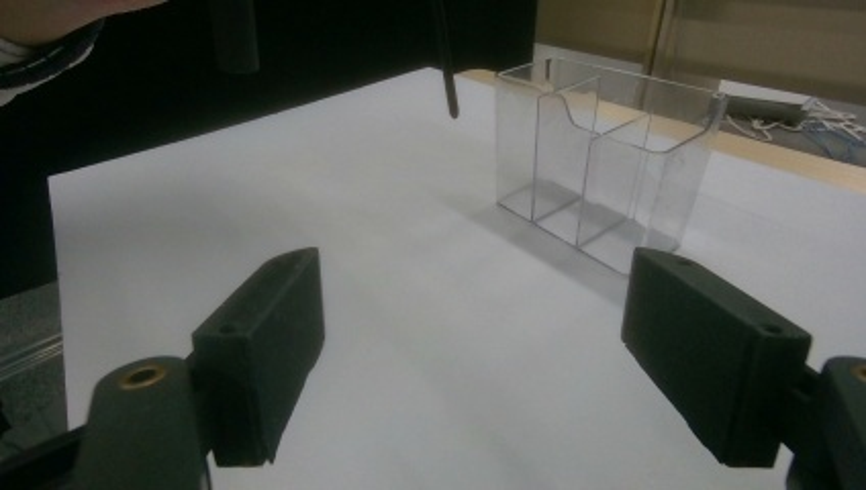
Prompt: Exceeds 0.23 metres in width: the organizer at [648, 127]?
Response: No

